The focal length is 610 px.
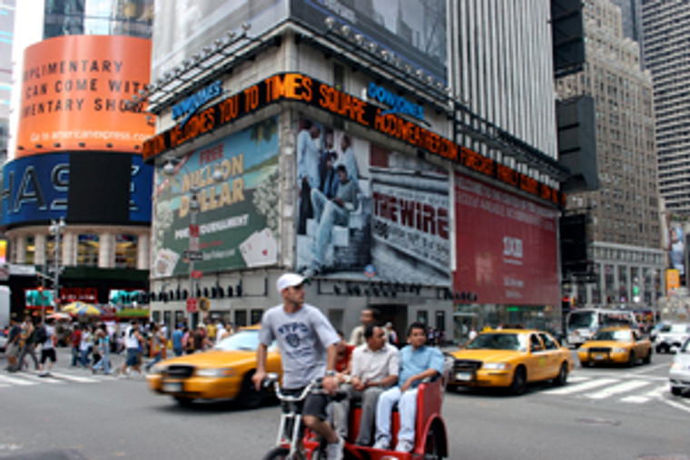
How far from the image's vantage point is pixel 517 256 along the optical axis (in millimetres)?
50062

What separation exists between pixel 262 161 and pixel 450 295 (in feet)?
53.7

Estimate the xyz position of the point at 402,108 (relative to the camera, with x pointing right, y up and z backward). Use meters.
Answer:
(3.49, 7.36, -36.75)

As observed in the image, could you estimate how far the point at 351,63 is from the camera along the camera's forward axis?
3362 centimetres

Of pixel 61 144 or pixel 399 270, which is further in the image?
pixel 61 144

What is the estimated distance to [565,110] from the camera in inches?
2313

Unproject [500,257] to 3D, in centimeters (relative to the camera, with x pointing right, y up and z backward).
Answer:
(1215, -213, -4741)

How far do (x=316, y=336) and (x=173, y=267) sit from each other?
34.0 m

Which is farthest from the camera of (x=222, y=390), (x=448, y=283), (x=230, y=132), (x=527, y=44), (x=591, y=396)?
(x=527, y=44)

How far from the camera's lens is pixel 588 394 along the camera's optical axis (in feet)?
45.5

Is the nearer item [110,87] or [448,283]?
[448,283]

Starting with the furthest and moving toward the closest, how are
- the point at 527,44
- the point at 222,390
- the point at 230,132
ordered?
the point at 527,44
the point at 230,132
the point at 222,390

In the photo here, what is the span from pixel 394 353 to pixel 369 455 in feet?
3.53

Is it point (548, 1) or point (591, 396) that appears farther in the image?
point (548, 1)

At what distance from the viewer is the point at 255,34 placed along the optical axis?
32594mm

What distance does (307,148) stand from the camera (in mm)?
31031

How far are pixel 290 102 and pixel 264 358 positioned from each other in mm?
26143

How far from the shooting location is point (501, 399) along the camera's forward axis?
12734 millimetres

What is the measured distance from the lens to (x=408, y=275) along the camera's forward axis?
36.6 meters

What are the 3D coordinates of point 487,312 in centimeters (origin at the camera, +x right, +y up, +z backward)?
(1074, -621, -4562)

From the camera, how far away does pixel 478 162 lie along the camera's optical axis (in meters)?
43.3

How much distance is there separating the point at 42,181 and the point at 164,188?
26.7 meters

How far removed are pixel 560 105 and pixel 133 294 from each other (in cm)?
4539
